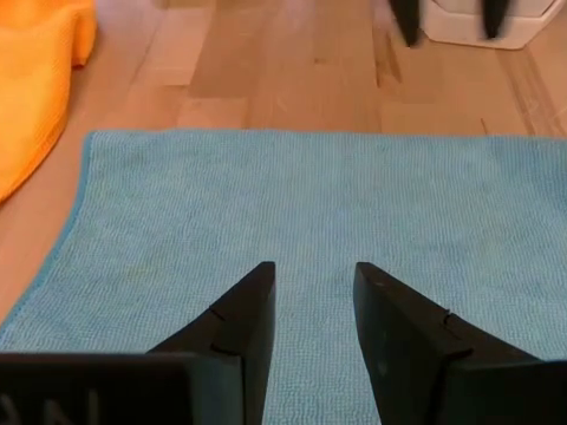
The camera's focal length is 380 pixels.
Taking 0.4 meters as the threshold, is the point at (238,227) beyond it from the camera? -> No
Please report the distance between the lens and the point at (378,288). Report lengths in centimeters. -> Depth: 8.6 centimeters.
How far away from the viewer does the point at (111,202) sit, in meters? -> 0.229 meters.
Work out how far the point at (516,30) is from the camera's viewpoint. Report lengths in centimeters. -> The point at (516,30) sits about 28.8 centimeters away.
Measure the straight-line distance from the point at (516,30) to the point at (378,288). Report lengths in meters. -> I'd say 0.298 meters.
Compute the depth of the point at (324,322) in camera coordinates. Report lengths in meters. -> 0.184 meters or so.
